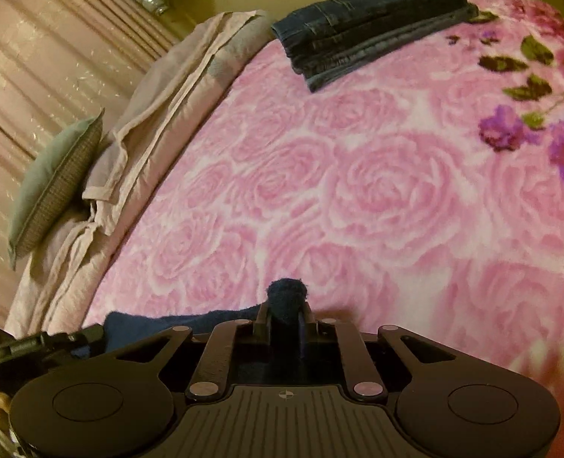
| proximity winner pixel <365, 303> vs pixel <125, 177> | pixel <365, 303> |
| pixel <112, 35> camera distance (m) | 1.21 |
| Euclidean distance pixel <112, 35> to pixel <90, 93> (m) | 0.42 |
